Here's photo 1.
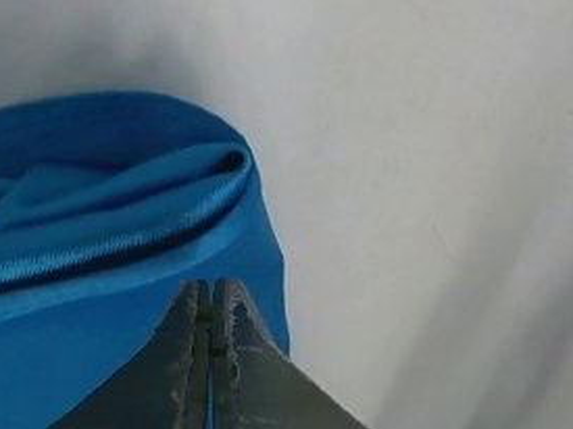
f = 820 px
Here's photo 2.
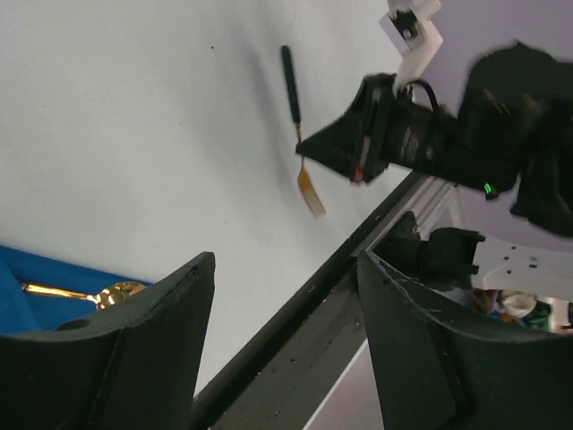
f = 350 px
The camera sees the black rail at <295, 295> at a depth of 46 centimeters.
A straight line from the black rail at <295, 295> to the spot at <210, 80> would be 28 centimeters long.
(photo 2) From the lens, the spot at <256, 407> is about 41 centimeters away.
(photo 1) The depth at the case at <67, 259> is 15 centimeters.
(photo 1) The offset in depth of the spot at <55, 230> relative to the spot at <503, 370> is -16 centimeters.
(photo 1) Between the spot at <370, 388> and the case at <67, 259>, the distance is 15 centimeters.
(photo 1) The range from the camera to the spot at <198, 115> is 18 centimeters.
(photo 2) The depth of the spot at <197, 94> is 36 centimeters.
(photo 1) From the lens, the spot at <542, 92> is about 24 centimeters away.
